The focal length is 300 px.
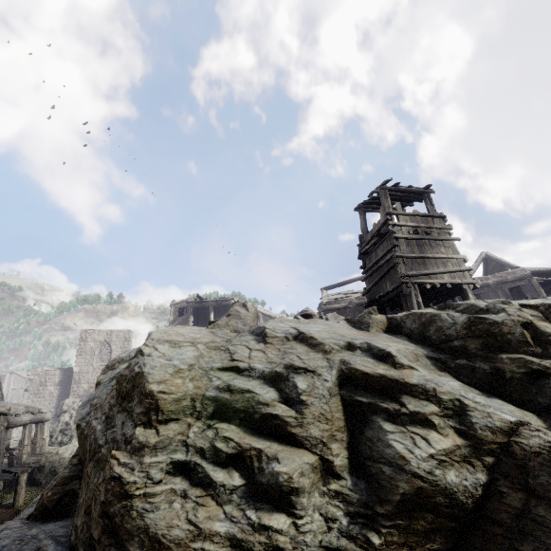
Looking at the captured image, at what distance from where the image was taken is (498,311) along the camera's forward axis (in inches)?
210

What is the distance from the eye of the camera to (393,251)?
1447 cm

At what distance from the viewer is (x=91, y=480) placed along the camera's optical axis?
4.55 metres

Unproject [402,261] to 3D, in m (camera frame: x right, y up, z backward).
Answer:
(5.90, 0.64, -14.28)

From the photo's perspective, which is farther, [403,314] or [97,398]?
[403,314]

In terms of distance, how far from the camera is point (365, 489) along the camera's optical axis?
3.87 metres

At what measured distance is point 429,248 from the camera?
48.9ft

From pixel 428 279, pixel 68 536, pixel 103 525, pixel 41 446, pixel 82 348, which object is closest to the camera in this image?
pixel 103 525

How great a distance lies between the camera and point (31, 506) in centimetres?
783

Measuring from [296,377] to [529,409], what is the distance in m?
3.45

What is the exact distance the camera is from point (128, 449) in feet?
12.8

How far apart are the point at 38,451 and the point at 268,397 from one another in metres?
23.9

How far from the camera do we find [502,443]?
408cm

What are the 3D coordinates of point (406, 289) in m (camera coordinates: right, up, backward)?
(5.79, -0.65, -13.64)

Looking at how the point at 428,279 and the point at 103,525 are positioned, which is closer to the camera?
the point at 103,525

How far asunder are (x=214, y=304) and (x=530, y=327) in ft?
94.2

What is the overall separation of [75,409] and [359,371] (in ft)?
92.0

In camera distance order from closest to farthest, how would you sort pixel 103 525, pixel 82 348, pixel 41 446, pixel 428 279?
pixel 103 525, pixel 428 279, pixel 41 446, pixel 82 348

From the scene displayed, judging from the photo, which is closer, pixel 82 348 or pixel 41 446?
pixel 41 446

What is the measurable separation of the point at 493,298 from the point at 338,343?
21196mm

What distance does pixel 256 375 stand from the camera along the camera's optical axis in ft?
15.5

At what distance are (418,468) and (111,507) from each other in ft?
12.0

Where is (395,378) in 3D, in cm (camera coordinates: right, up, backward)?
(172, -148, -440)
